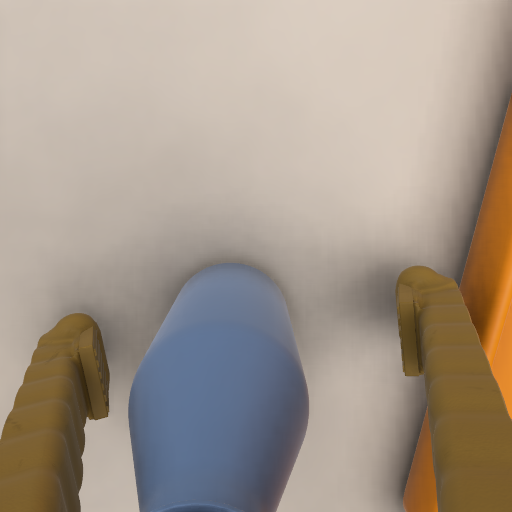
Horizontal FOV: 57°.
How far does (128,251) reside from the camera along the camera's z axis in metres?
0.242

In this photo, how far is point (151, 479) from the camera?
0.106 m

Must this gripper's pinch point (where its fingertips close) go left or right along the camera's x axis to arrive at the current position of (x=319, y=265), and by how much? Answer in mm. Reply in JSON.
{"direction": "right", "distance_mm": 36}

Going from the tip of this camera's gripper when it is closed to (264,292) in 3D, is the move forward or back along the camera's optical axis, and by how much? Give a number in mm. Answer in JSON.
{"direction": "back", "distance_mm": 29}

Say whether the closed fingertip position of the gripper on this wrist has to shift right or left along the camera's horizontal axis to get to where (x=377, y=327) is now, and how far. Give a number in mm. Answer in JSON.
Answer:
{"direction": "right", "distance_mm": 68}

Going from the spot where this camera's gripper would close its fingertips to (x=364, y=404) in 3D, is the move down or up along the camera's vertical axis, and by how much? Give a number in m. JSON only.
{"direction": "down", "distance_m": 0.047}

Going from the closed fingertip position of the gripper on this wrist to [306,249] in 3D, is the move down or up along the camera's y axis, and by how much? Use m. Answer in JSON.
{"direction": "up", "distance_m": 0.039}

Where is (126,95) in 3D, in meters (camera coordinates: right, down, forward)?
(-0.063, -0.078, 0.228)

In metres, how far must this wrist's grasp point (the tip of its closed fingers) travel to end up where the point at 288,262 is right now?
0.040

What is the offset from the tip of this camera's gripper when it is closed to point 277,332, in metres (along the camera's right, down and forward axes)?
(0.010, -0.009, -0.070)

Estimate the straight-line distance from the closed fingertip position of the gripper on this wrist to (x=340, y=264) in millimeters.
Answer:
58

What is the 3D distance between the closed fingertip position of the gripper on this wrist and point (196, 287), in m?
0.042

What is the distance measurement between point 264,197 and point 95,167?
8.6 cm

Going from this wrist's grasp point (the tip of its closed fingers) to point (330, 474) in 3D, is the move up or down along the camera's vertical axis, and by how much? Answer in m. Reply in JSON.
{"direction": "down", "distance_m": 0.090}

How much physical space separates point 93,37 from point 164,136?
0.056 metres

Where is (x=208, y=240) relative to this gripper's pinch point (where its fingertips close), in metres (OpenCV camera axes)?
(-0.022, -0.044, 0.011)

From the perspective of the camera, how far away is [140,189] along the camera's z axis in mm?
236

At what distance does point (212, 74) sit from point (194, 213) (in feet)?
0.223

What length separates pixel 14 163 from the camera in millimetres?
233

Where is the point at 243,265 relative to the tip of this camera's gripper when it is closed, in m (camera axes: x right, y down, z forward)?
(-0.004, -0.031, 0.005)
